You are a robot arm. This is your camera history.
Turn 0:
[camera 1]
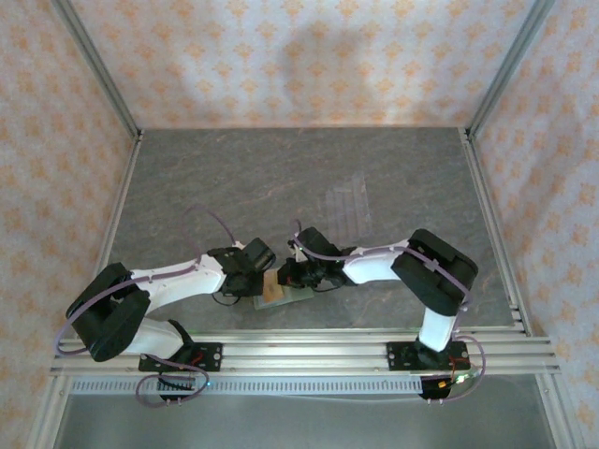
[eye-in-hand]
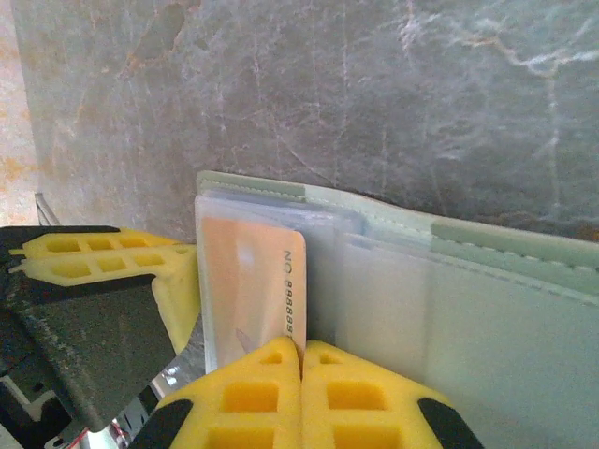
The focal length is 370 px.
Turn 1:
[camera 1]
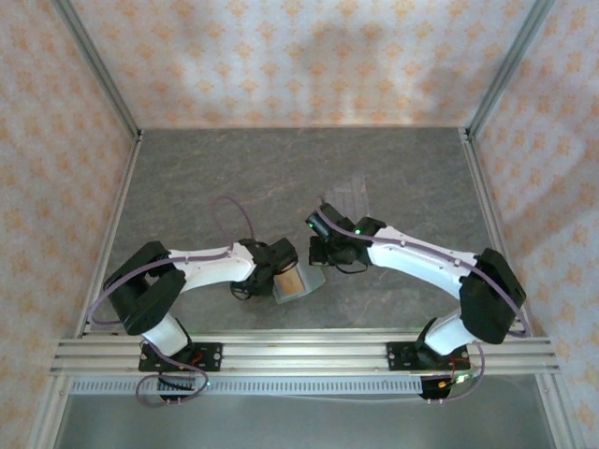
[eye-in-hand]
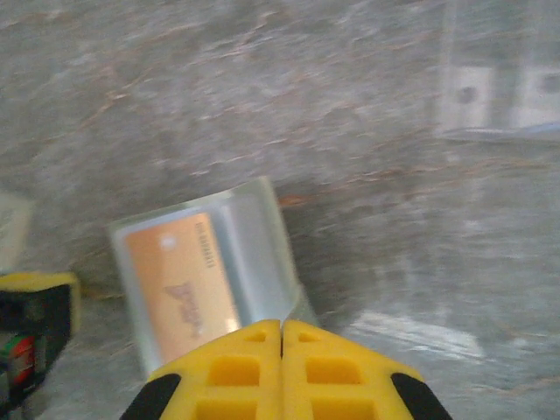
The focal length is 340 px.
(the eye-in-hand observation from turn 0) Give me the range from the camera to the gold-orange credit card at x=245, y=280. about 11.0 cm
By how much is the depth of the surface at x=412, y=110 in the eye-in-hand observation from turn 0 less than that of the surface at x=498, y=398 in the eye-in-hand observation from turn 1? 9.0 cm
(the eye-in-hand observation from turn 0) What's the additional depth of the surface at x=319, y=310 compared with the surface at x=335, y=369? about 2.3 cm
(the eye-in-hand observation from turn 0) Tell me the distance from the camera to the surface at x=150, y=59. about 15.9 cm
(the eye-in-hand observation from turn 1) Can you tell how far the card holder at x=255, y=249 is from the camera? about 17.9 cm
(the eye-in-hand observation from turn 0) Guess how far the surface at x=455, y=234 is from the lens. about 7.1 cm
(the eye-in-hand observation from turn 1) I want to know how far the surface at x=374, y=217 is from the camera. about 17.2 cm
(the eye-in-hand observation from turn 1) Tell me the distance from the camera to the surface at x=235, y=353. about 7.2 cm
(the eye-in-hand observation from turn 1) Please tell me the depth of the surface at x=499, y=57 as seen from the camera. about 14.9 cm
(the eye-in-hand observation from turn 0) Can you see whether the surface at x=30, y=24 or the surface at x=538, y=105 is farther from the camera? the surface at x=30, y=24
